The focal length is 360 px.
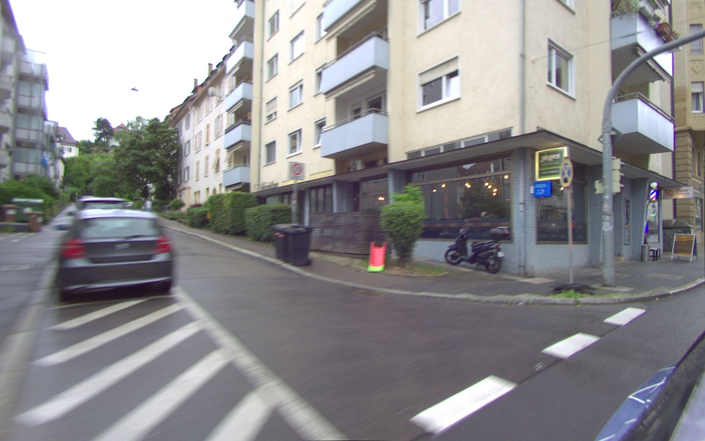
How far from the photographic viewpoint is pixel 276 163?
22804 millimetres

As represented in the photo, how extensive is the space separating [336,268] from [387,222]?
1.92 m

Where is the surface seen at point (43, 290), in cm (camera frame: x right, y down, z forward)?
(-510, 120, 610)

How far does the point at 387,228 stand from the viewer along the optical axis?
951cm

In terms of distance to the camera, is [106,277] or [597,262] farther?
[597,262]

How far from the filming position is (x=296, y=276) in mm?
8962

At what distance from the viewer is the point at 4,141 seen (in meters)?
29.1

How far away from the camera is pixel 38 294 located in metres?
5.85

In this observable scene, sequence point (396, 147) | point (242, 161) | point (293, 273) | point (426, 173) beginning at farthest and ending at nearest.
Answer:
point (242, 161) > point (426, 173) > point (396, 147) > point (293, 273)

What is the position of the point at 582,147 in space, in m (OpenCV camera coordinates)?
(6.46, -1.83, 10.00)

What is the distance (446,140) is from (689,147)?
18117 millimetres

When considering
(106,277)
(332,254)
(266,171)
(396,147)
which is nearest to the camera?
(106,277)

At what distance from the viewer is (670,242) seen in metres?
20.4

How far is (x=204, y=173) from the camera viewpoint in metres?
36.4

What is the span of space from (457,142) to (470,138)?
32.8 inches

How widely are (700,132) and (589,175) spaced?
50.8ft

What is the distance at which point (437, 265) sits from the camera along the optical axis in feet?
35.2

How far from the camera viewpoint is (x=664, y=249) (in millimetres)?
16801

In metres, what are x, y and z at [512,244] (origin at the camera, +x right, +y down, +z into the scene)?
(4.57, 0.75, 10.16)

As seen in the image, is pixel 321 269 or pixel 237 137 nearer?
pixel 321 269

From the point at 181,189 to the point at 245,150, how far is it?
19.0 m

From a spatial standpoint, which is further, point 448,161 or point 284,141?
point 284,141

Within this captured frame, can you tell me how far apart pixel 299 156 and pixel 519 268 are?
13.7 m
